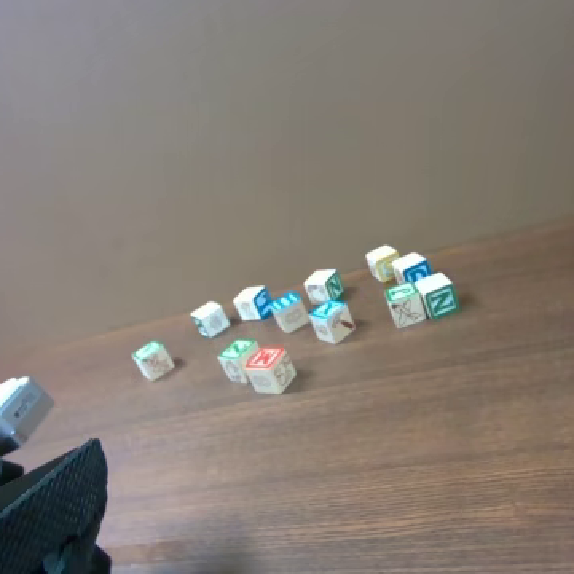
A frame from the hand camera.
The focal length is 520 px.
**Question:** If you number the objects in this photo along a horizontal line so that the small wooden cube at (404,302) gets a smaller number than the pale wooden cube at (270,369), do you start counting from the left or right?
**Answer:** Right.

**Question:** If the small wooden cube at (404,302) is the target, which direction of camera turn would worsen the aim, right or left?
**Answer:** Left.

